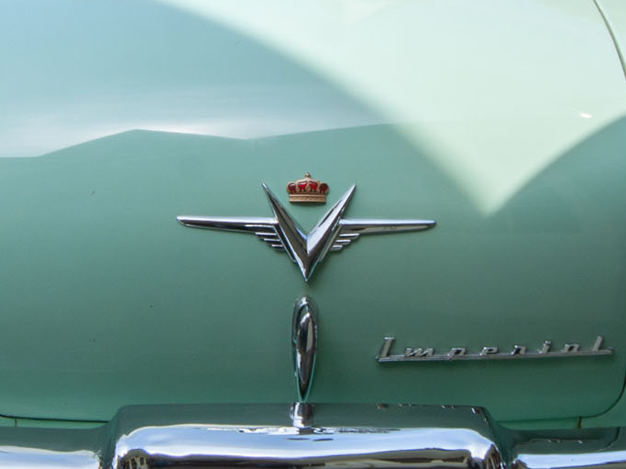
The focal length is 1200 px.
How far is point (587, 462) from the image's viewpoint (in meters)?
2.10

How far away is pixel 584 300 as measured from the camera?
87.7 inches

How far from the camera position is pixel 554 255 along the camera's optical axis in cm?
220

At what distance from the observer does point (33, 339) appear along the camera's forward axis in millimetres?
2180

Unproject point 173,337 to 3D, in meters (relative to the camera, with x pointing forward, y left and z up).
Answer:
(2.19, 0.25, -0.19)

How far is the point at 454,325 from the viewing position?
7.28 feet

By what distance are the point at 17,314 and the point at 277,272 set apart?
0.48 m

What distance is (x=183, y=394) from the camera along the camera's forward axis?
87.7 inches

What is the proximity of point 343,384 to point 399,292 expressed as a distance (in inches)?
8.0

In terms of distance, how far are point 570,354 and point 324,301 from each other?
477 millimetres

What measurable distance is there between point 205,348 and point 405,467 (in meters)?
0.43

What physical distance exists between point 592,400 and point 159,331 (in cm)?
83

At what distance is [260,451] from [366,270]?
0.38 m

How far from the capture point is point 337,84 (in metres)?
2.26

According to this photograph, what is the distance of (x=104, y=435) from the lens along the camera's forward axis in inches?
84.1

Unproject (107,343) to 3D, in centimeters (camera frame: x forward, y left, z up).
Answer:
(219, 37, -20)

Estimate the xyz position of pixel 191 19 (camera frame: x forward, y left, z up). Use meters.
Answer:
(2.41, 0.25, 0.44)

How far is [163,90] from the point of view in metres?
2.24
